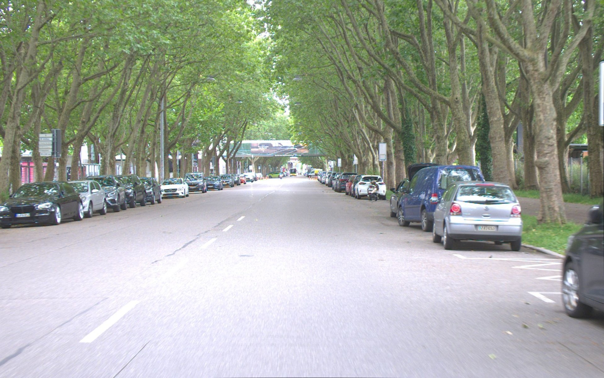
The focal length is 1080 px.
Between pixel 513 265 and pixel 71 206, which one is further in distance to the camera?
pixel 71 206

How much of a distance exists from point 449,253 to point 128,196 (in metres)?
26.3

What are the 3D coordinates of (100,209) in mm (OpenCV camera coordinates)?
(-7568, 919, 40835)

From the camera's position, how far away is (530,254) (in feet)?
71.5

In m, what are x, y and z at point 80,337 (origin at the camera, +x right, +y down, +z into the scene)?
(-2.05, 1.41, 10.06)

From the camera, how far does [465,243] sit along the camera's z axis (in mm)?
22704

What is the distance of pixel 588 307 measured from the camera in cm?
1151

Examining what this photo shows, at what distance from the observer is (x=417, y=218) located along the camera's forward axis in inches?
1248

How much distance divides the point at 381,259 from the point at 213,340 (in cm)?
1040

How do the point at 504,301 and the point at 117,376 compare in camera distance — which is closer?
the point at 117,376

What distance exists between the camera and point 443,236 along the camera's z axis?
25271mm

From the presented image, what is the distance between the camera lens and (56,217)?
114ft

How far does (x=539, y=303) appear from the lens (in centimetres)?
1330

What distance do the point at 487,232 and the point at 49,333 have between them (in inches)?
533

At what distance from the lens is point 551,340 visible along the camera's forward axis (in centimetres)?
1030

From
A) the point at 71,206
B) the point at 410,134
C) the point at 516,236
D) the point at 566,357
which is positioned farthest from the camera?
the point at 410,134

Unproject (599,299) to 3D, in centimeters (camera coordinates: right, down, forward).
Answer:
(306, 116, 1105)

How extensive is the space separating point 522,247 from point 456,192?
7.11 ft

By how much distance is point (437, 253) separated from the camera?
21782 millimetres

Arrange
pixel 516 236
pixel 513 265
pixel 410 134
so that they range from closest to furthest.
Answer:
pixel 513 265 → pixel 516 236 → pixel 410 134

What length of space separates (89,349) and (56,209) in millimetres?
26003

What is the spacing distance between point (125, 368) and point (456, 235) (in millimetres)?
14771

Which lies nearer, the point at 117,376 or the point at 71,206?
the point at 117,376
